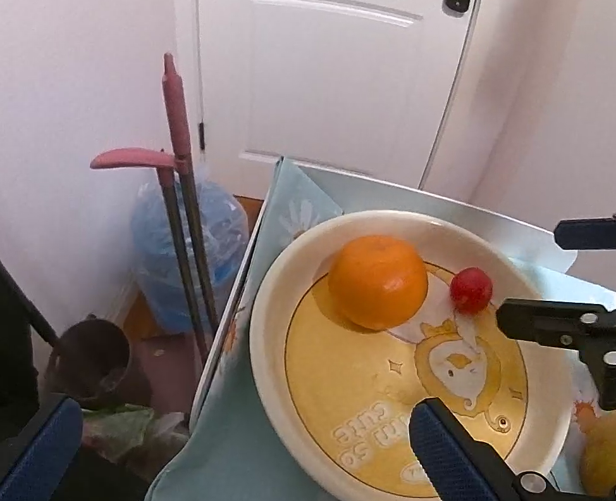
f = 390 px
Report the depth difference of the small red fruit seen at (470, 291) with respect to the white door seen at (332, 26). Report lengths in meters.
-0.708
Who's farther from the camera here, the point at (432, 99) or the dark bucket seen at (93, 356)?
point at (432, 99)
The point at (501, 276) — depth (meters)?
0.253
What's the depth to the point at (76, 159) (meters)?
0.673
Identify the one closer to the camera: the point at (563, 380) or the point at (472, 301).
point at (563, 380)
